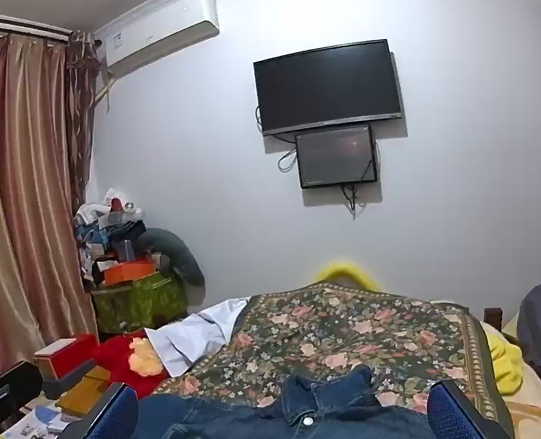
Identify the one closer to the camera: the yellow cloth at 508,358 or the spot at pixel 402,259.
Weighing the yellow cloth at 508,358 against the spot at pixel 402,259 for camera distance, the nearer is the yellow cloth at 508,358.
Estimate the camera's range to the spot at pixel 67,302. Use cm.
Relative to the camera, the spot at pixel 67,302 sits at a depth of 177cm.
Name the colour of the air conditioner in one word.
White
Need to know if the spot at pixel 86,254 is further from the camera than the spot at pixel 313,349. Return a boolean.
True
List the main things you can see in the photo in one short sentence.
A wall-mounted screen, an air conditioner, curtains, a floral cover, a denim garment, a white cloth and a pile of assorted items are in view.
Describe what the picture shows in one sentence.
The picture shows a cluttered room with a floral cover and clothes spread out in front, piles of belongings beside the curtains, and a screen mounted on a pale wall.
